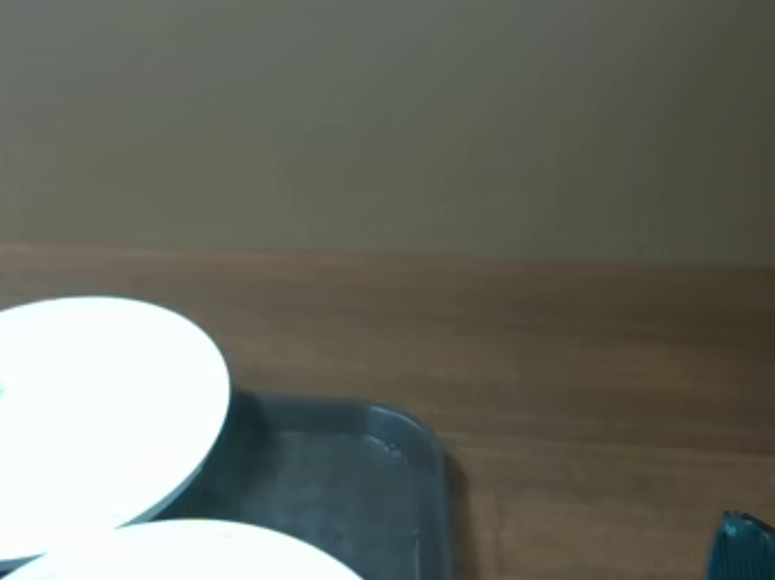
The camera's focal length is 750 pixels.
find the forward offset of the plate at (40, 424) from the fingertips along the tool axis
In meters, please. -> 0.260 meters
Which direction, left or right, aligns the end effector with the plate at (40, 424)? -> left
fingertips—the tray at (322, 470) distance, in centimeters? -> 29.6 centimeters
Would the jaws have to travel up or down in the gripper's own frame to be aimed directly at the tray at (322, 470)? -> down
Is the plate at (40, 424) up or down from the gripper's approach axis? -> down
